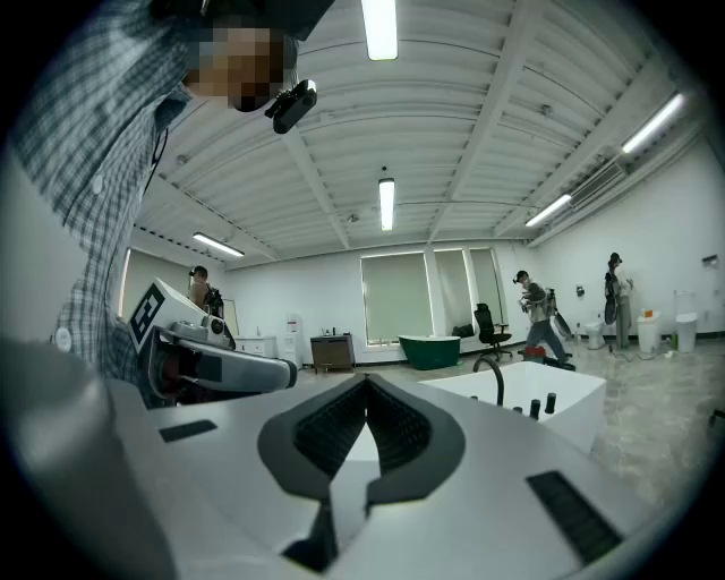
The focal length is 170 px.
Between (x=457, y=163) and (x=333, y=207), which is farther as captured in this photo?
(x=333, y=207)

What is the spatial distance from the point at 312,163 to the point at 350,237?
2.151m

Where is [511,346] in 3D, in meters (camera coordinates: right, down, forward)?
(3.636, 1.434, 3.376)

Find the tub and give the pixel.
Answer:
(543, 402)

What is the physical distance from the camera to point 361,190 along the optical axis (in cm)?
236.8

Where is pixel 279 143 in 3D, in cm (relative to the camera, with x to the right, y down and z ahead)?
(-93.9, -157.3, 137.9)

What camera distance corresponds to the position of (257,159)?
59.27 inches

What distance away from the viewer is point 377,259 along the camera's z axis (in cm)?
416.6

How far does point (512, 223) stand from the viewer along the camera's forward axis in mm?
2929

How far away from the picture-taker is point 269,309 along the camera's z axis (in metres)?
4.098

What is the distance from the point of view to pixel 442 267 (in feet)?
13.199

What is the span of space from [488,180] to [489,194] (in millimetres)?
409

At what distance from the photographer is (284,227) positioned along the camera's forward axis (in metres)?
3.080

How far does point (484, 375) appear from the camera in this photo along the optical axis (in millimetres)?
1087

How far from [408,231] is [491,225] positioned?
2.144m

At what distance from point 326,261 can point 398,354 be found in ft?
9.241

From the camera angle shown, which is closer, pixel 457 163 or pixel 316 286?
pixel 457 163

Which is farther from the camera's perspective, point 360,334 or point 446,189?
point 360,334
